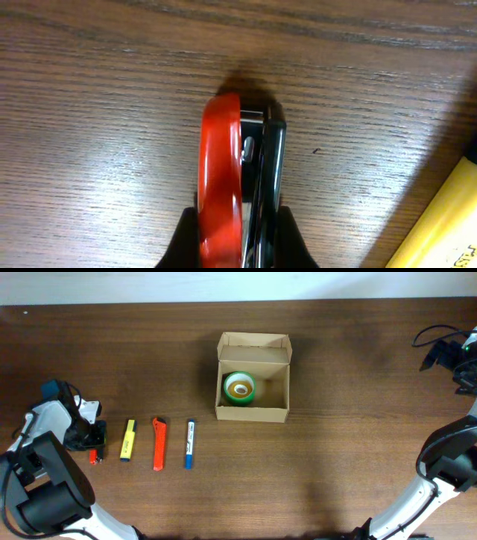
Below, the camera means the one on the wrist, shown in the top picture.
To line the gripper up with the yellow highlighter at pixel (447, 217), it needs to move 2.9 in right.
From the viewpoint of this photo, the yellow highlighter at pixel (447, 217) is 3.3 in away.
